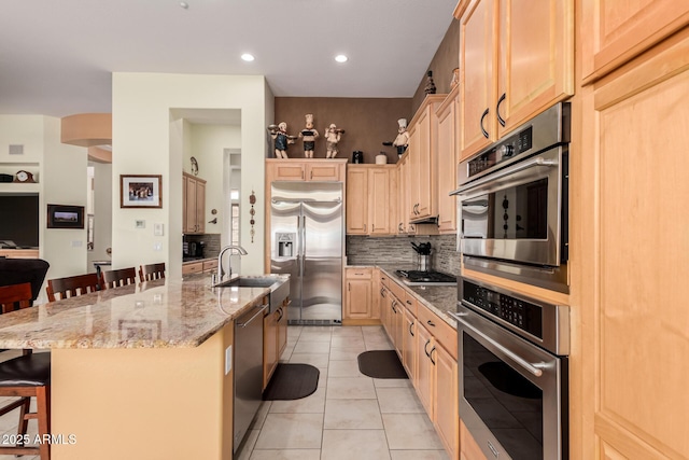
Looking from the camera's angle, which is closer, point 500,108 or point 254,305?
point 500,108

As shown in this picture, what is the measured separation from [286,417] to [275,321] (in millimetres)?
742

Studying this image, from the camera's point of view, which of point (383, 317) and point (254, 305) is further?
point (383, 317)

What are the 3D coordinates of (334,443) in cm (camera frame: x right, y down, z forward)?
(-6, 134, 209)

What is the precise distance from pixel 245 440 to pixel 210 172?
206 inches

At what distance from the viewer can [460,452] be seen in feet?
5.33

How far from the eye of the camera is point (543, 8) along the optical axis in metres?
1.01

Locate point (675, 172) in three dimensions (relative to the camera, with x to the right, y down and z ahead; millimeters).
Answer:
(620, -107, 624)

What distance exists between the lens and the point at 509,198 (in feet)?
3.93

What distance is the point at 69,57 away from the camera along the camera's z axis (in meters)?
3.95

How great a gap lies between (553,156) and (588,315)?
1.43ft

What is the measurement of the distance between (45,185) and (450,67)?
688cm

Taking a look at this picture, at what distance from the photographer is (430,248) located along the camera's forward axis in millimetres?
4000

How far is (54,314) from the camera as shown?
1630 millimetres

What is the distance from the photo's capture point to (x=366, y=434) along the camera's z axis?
2188 mm

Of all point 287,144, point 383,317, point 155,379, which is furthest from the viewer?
point 287,144

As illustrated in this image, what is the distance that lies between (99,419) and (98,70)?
452cm

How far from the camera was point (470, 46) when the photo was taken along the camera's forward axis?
1585mm

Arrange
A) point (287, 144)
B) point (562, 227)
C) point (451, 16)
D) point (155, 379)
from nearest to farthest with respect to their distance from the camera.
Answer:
point (562, 227), point (155, 379), point (451, 16), point (287, 144)

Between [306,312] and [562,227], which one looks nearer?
[562,227]

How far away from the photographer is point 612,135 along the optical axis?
0.77m

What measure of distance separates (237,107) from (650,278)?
463 cm

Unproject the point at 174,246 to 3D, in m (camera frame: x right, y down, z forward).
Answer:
(-2.31, 0.22, 4.55)
